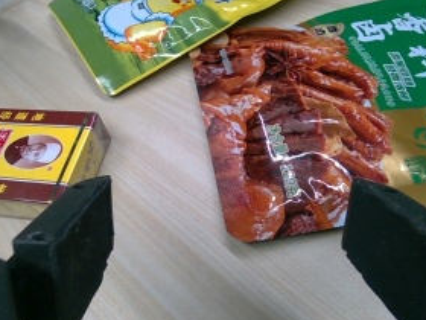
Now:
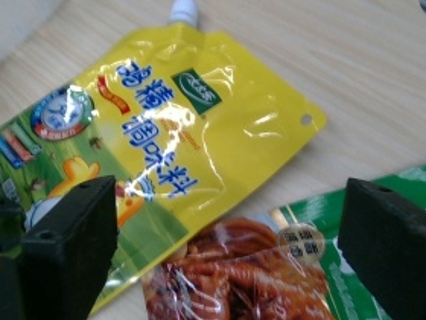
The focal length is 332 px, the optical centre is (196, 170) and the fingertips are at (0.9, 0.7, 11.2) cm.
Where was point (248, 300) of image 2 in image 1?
[280, 58]
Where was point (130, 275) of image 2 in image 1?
[180, 50]
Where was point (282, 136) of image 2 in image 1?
out of view
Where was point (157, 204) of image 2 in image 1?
[206, 6]
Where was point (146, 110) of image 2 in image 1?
out of view
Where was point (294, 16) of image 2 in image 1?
out of view
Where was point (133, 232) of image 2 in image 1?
[186, 21]
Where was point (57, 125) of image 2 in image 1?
out of view
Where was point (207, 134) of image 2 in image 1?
out of view
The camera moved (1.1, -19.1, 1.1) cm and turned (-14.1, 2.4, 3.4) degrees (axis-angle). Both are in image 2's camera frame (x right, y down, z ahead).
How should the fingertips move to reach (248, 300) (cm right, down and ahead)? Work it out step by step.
Same point in image 1: (280, 58)
Lens distortion: small
Corrected for the turn = (280, 58) rotated by (14.1, -2.4, -3.4) degrees = (265, -47)
Disparity in y = -47 − 300 = -347 px
Pixels from centre = -47 − 170 = -217 px
Depth = (focal length × move down − pixels from centre × move ahead) / disparity = (332 × (-19.1) − (-217) × 1.1) / (-347) = (-6341.2 − (-238.7)) / (-347) = -6102.5 / (-347) = 17.6 cm
Right of the camera = (x − centre x) × depth / focal length = (248 − 196) × 17.6 / 332 = 2.8 cm
Down from the camera = (y − centre y) × depth / focal length = (300 − 170) × 17.6 / 332 = 6.9 cm
From the fingertips = (right, down, depth) − fingertips = (2.8, 6.9, 17.6) − (0.9, 0.7, 11.2) = (1.9, 6.2, 6.4) cm
Between the fingers? no
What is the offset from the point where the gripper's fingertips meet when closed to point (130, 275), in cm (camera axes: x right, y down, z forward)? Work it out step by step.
Same point in image 1: (180, 50)
Lens distortion: small
Corrected for the turn = (180, 50) rotated by (14.1, -2.4, -3.4) degrees = (152, -52)
Disparity in y = -52 − 275 = -327 px
Pixels from centre = -52 − 170 = -222 px
Depth = (focal length × move down − pixels from centre × move ahead) / disparity = (332 × (-19.1) − (-222) × 1.1) / (-327) = (-6341.2 − (-244.2)) / (-327) = -6097 / (-327) = 18.6 cm
Right of the camera = (x − centre x) × depth / focal length = (130 − 196) × 18.6 / 332 = -3.7 cm
Down from the camera = (y − centre y) × depth / focal length = (275 − 170) × 18.6 / 332 = 5.9 cm
From the fingertips = (right, down, depth) − fingertips = (-3.7, 5.9, 18.6) − (0.9, 0.7, 11.2) = (-4.6, 5.2, 7.4) cm
Between the fingers? no
